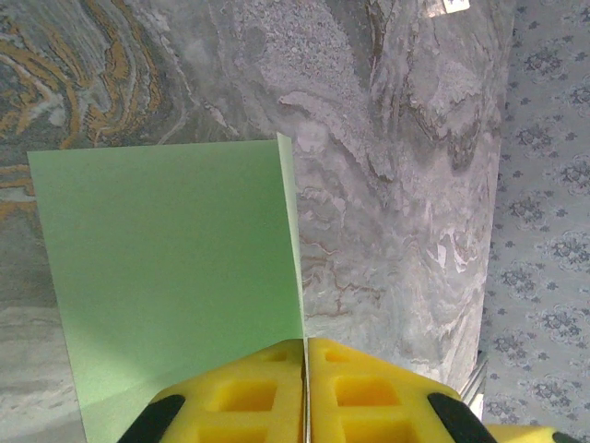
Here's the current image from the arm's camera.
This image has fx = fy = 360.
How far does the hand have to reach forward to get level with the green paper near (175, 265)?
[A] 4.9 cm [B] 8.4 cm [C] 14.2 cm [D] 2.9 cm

[D]

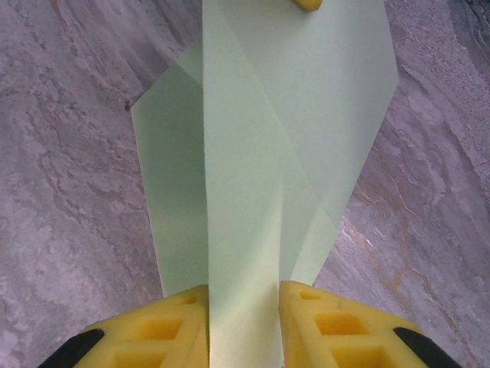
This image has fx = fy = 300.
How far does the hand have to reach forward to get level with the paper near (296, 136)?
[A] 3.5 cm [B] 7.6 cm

[A]

